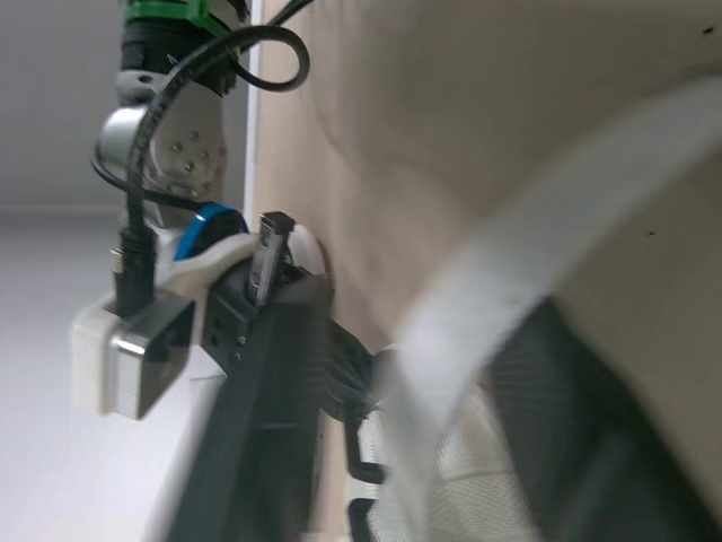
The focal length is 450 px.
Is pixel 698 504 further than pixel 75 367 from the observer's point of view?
No

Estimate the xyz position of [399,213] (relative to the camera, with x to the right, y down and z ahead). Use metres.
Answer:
(0.021, -0.031, 0.253)

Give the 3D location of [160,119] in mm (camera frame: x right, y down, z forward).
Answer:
(-70, -52, 154)

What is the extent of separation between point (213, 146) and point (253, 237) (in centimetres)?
6.8

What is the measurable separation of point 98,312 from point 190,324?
0.040 meters

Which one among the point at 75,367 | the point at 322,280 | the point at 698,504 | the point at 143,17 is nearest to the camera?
the point at 698,504

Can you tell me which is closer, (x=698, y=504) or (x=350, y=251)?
(x=698, y=504)

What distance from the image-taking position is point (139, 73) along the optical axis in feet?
0.754

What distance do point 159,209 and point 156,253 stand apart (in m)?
0.082

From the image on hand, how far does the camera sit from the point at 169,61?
233 millimetres

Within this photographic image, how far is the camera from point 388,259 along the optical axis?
0.876 feet

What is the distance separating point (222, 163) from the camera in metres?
0.259

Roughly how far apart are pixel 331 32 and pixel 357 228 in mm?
167

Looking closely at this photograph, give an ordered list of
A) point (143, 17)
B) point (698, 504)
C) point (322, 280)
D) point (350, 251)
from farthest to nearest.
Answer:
point (350, 251), point (143, 17), point (322, 280), point (698, 504)

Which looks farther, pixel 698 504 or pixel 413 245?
pixel 413 245

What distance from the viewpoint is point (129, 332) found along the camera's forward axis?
0.512 feet

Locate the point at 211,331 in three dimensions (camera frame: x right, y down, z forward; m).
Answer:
(-0.071, 0.029, 0.209)

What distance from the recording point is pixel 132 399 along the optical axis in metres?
0.163

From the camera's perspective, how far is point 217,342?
0.211 m

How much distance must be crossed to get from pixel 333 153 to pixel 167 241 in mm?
157

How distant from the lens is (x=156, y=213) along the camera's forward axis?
9.44 inches

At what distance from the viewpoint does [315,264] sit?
0.338 meters

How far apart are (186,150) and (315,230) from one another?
177 millimetres
